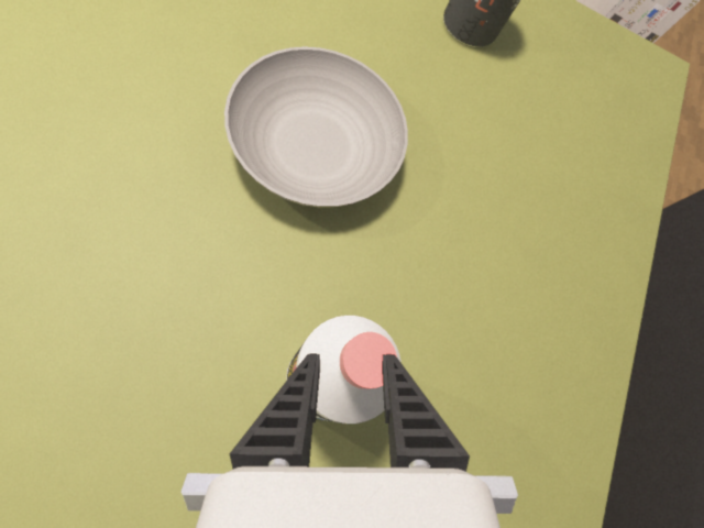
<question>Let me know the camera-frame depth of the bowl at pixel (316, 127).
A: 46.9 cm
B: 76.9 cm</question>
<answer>A</answer>
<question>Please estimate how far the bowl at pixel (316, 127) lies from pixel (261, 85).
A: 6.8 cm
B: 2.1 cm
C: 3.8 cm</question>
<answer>A</answer>
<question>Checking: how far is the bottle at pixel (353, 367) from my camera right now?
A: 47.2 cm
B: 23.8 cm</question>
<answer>B</answer>
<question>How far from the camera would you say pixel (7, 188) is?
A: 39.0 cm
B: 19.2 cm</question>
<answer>A</answer>
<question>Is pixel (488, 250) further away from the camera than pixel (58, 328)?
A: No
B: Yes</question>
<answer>B</answer>
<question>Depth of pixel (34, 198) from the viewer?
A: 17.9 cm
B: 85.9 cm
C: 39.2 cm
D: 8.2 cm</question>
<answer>C</answer>
